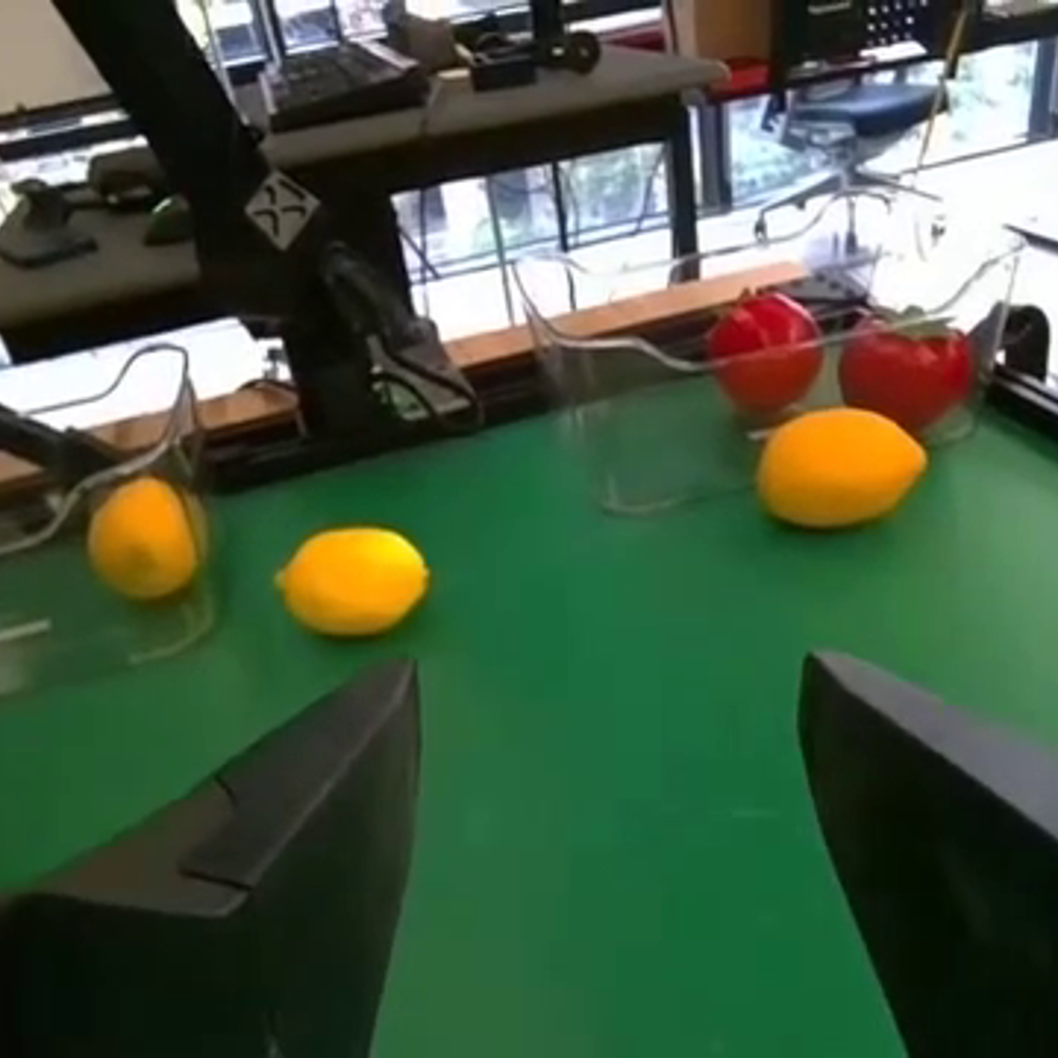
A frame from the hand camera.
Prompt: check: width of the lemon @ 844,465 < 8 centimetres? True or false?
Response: True

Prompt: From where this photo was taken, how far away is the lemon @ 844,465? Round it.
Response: About 45 centimetres.

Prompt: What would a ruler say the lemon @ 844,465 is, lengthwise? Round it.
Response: Approximately 8 centimetres.

